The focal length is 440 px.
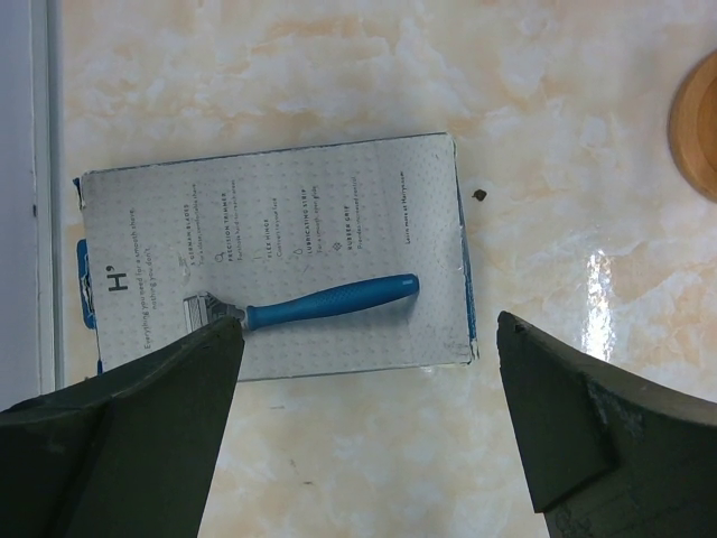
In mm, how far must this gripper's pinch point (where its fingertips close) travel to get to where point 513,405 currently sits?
52

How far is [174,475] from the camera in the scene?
0.10 metres

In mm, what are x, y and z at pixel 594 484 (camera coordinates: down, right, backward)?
(41, 44, -83)

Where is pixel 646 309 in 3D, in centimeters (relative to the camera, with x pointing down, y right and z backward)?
(2.2, 15.6, -23.9)

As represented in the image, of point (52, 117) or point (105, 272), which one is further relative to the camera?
point (52, 117)

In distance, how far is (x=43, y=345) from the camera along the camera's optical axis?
0.28 meters

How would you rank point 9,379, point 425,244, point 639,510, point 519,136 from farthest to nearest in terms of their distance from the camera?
point 9,379 → point 519,136 → point 425,244 → point 639,510

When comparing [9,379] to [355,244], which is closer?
[355,244]

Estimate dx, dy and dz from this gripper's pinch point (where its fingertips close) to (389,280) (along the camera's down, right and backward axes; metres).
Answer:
(-0.014, 0.011, -0.062)

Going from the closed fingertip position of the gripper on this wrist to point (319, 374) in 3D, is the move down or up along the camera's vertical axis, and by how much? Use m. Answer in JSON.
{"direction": "down", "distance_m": 0.034}

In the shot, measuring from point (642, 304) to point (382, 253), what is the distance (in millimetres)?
150

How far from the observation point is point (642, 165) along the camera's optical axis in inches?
9.27

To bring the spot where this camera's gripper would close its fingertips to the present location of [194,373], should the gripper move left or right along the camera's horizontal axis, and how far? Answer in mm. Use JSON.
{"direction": "left", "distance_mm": 44}

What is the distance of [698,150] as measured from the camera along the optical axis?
0.746 ft

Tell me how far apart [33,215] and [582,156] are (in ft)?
1.15

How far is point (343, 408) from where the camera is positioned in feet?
0.82

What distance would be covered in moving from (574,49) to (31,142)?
0.35m

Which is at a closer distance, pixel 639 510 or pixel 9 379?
pixel 639 510

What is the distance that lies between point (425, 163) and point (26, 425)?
18.3 centimetres

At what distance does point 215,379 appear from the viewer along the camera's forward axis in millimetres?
125

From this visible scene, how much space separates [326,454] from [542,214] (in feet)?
0.60

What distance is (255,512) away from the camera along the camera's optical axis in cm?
25.7

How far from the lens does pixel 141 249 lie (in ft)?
0.72

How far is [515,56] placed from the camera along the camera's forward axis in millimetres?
236

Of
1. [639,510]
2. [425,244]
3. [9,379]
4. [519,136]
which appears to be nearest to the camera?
[639,510]

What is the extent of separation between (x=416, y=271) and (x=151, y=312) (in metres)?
0.13

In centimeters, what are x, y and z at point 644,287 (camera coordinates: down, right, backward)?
(1.0, 15.4, -23.9)
